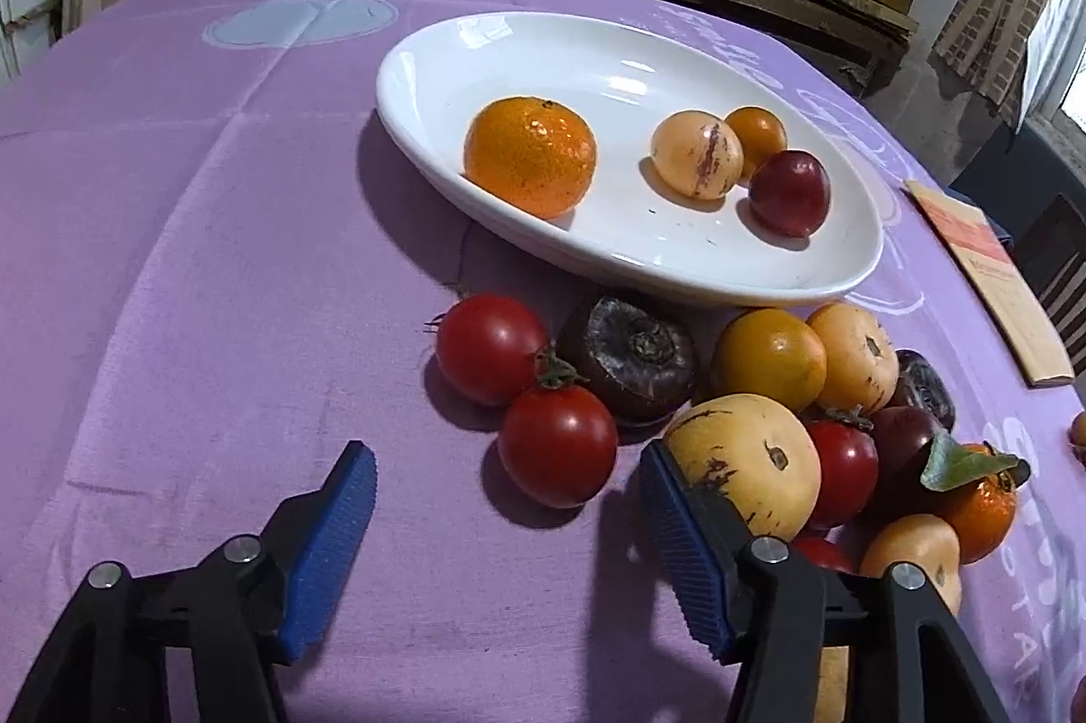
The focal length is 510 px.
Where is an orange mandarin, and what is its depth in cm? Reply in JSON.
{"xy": [529, 155], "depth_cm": 15.9}
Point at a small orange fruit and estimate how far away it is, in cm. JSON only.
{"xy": [756, 139], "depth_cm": 22.2}
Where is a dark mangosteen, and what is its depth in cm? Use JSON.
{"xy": [630, 357], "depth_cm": 13.8}
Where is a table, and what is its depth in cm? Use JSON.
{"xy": [178, 252], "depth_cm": 16.2}
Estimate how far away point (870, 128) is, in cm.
44.0
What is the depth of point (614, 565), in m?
0.120
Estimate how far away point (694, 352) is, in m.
0.145
